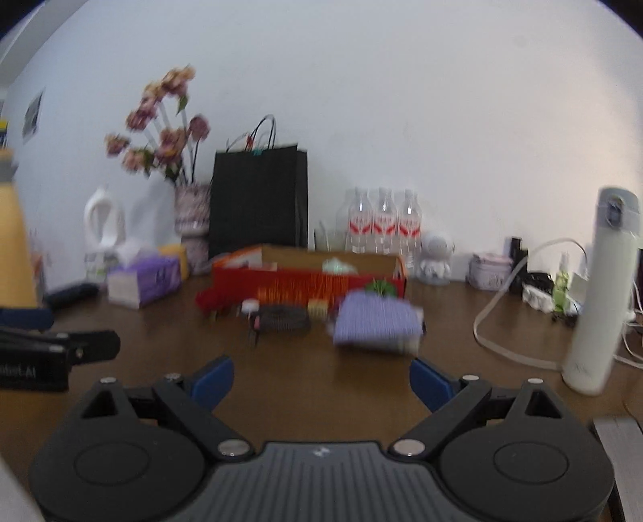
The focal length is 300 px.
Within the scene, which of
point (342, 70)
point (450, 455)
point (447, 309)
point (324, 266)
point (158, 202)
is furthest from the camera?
point (158, 202)

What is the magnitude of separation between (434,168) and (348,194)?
243 mm

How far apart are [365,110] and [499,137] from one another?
1.234 feet

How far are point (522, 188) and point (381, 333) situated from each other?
26.27 inches

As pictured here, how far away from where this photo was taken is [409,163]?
0.713m

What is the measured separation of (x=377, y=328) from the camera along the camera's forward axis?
0.321 m

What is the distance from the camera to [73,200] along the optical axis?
103.2cm

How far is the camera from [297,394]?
0.275 metres

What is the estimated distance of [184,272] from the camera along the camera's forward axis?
666mm

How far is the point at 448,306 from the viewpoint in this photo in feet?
1.780

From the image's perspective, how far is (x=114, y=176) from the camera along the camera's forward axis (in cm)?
93.7

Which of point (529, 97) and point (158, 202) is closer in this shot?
point (529, 97)

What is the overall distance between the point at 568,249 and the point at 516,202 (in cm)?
22.5

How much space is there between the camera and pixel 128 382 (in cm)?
26.0

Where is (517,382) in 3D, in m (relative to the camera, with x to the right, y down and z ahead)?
(0.221, 0.106, 0.278)

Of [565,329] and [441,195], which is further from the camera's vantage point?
[441,195]

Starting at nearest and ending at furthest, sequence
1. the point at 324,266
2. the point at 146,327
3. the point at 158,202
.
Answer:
the point at 146,327 < the point at 324,266 < the point at 158,202

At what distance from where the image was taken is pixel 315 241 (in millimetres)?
779

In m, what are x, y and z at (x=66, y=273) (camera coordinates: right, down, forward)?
(-1.387, -0.087, 1.168)

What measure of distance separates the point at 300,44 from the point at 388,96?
328 millimetres

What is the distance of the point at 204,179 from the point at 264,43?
49.3 cm

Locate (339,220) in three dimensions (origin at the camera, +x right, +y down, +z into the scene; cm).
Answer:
(4.1, -18.7, 79.6)
